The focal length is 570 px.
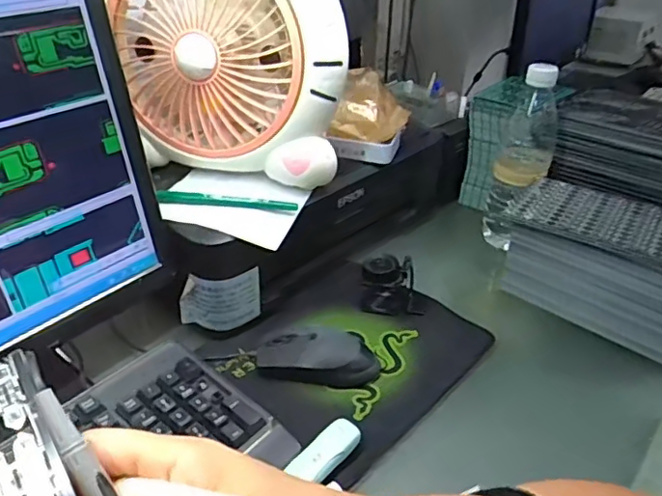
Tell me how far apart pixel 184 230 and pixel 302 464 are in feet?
0.753

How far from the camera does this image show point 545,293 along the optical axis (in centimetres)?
60.5

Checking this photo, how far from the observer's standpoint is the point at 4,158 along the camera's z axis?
409 mm

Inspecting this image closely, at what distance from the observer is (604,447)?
0.566 meters

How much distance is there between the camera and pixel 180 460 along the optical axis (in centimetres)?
21.0

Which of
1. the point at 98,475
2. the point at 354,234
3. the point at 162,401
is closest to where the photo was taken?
the point at 98,475

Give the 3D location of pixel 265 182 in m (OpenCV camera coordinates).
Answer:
(-0.067, -0.067, 0.583)

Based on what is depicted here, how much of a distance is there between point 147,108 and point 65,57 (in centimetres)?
14.5

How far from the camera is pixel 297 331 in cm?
53.2

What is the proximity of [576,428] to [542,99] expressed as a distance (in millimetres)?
355

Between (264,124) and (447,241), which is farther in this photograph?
(447,241)

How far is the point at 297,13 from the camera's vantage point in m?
0.504

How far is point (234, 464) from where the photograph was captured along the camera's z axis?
8.37 inches

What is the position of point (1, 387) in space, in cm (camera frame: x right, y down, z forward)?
(-12.5, 5.3, 21.6)

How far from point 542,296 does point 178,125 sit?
16.59 inches

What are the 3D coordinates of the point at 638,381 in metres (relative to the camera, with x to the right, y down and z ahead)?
(0.297, 0.129, 0.549)

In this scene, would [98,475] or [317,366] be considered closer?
[98,475]

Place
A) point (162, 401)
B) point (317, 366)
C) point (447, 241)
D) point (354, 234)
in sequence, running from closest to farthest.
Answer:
point (162, 401) → point (317, 366) → point (354, 234) → point (447, 241)

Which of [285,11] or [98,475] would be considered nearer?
[98,475]

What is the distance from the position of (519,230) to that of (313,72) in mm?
263

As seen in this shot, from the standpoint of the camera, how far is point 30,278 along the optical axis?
44.2 centimetres

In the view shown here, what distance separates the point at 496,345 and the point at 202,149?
363 mm

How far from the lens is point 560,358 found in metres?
0.583
